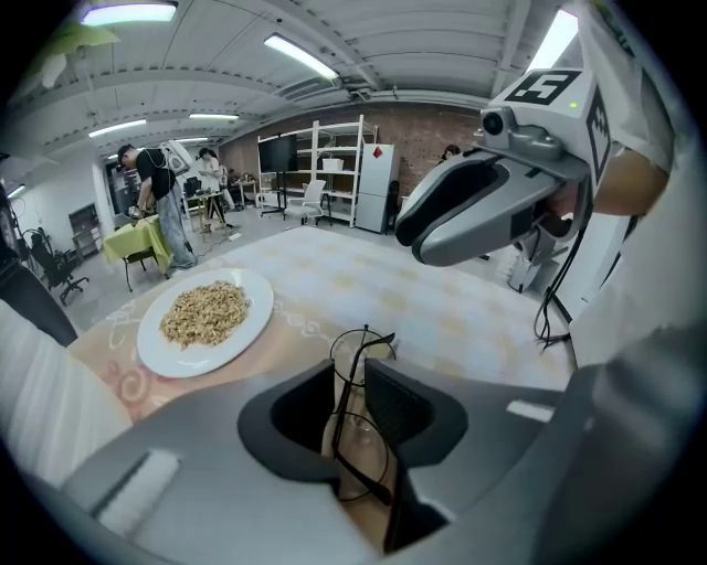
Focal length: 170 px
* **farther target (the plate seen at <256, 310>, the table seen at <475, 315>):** table
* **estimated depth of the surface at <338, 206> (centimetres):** 329
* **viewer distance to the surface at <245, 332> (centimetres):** 13
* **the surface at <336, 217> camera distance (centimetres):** 328
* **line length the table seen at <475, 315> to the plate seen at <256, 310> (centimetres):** 26
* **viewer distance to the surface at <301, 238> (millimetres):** 335
